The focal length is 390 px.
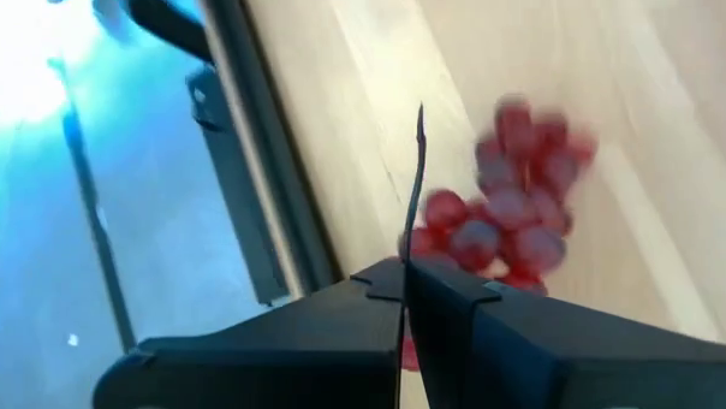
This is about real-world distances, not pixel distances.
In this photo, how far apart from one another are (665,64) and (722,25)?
0.025 meters

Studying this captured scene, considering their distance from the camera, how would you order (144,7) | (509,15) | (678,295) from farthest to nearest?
1. (144,7)
2. (509,15)
3. (678,295)

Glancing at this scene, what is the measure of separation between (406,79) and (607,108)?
0.105 meters

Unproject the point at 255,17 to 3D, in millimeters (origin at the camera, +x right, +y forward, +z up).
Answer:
(-75, 275, 131)

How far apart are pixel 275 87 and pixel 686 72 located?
0.225 meters

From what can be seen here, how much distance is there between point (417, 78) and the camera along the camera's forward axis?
0.733 ft

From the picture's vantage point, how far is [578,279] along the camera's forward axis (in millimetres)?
182

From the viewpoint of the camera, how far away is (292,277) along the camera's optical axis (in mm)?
231

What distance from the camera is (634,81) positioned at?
0.180m

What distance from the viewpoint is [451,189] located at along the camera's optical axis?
210mm

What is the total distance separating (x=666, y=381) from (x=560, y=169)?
0.138m

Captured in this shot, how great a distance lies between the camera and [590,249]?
181 mm

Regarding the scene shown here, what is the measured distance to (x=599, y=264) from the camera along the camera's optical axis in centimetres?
17.9

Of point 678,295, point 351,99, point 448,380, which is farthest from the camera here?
point 351,99

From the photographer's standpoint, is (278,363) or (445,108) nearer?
(278,363)

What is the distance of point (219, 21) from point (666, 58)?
0.861 feet

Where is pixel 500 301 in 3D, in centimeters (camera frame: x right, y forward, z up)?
(2.3, 6.4, -1.6)

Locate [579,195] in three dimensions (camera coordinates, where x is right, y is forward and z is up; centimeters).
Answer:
(10.5, 18.5, 0.4)

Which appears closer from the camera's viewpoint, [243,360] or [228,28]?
[243,360]

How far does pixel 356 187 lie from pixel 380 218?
0.024 metres

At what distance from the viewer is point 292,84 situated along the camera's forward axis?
0.258 metres

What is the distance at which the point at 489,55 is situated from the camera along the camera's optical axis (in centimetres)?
20.8
